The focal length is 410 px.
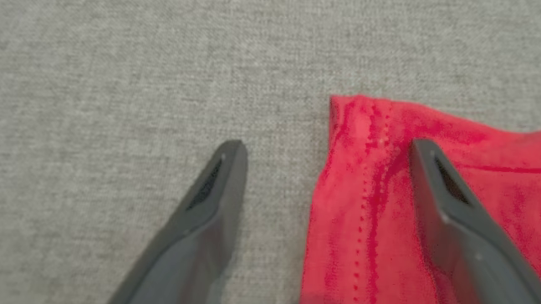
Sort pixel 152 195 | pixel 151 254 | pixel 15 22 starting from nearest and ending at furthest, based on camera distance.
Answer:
pixel 151 254, pixel 152 195, pixel 15 22

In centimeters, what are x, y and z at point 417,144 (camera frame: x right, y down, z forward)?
(3.6, -0.2, 9.6)

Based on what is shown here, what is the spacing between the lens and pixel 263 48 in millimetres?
120

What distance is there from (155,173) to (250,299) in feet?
0.124

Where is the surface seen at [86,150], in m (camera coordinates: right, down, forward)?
(-0.045, -0.001, 0.109)

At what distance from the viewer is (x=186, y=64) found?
0.391ft

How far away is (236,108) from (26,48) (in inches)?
2.52

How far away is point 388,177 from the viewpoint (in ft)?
0.329

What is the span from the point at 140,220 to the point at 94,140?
0.084 ft

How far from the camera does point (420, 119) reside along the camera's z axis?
0.105 metres

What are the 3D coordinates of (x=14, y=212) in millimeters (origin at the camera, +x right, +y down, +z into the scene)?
(-58, 14, 103)

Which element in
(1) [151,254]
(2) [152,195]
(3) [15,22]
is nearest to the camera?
(1) [151,254]

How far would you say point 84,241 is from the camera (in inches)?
3.91

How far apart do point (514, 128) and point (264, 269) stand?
76 millimetres

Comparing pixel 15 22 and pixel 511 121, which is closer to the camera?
pixel 511 121

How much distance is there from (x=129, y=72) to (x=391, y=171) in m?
0.076

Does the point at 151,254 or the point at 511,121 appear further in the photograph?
the point at 511,121

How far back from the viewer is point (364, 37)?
0.395 ft

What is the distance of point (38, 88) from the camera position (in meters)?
0.118

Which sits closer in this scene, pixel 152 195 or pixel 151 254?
pixel 151 254

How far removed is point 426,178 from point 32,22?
122 mm

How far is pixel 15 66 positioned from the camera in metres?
0.122

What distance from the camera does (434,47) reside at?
0.386ft
